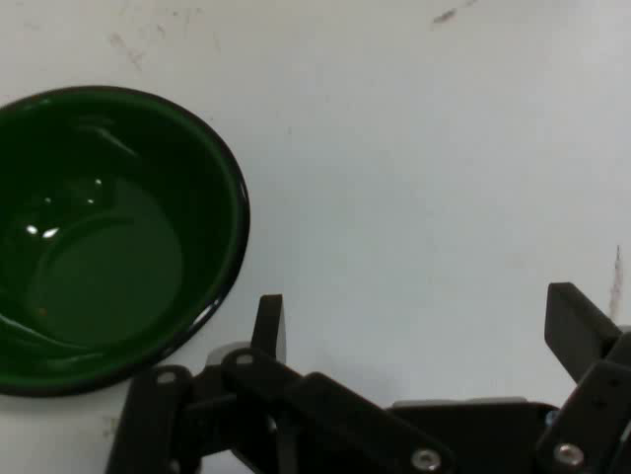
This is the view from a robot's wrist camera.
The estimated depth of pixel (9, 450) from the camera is 24.3 cm.
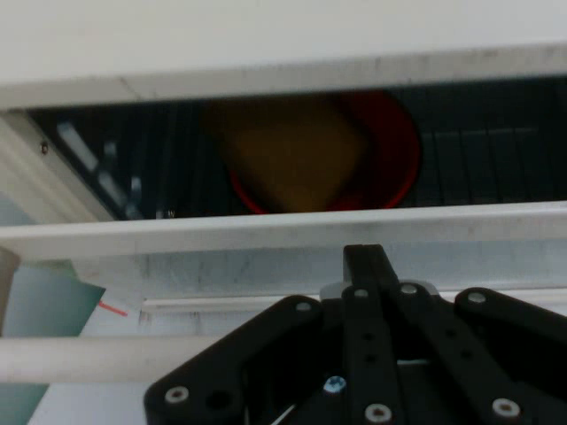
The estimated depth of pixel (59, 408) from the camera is 45.8 cm.
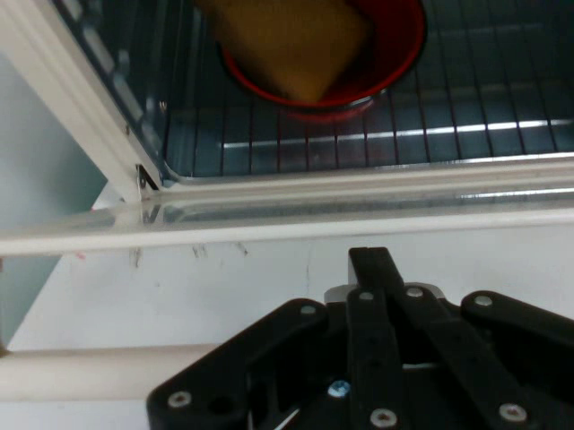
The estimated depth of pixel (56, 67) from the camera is 30.4 cm.
